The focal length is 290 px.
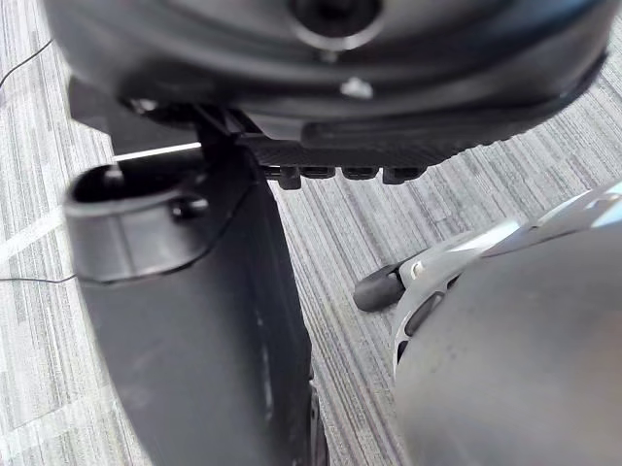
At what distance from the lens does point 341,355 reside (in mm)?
591

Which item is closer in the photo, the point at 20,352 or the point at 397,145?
the point at 397,145

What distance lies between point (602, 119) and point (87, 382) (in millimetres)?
1281

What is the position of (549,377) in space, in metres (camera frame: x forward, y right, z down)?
(0.094, 0.075, 0.045)

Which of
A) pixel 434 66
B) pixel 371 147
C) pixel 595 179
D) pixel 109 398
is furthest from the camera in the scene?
pixel 109 398

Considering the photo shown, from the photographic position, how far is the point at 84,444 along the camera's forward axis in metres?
0.714

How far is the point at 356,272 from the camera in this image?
2.001 ft

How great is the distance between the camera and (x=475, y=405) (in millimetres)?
108

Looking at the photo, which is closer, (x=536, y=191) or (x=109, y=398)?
(x=536, y=191)

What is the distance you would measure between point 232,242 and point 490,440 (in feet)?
0.352

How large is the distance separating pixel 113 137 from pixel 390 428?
0.647 m

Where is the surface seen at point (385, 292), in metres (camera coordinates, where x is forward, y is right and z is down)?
(0.556, 0.130, 0.104)

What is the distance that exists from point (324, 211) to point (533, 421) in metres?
0.573

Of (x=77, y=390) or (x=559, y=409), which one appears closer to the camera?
(x=559, y=409)

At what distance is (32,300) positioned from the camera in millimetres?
826

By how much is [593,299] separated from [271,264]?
0.400 ft

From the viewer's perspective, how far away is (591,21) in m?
0.044

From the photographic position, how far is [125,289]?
0.141 ft

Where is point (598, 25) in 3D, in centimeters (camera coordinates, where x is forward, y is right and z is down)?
(4.5, 4.6, -3.5)

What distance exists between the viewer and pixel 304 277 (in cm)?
63.6

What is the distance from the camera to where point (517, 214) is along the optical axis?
55.3cm

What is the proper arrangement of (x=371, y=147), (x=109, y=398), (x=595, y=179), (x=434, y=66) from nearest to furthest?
(x=434, y=66) < (x=371, y=147) < (x=595, y=179) < (x=109, y=398)

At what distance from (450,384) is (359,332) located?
48.2cm
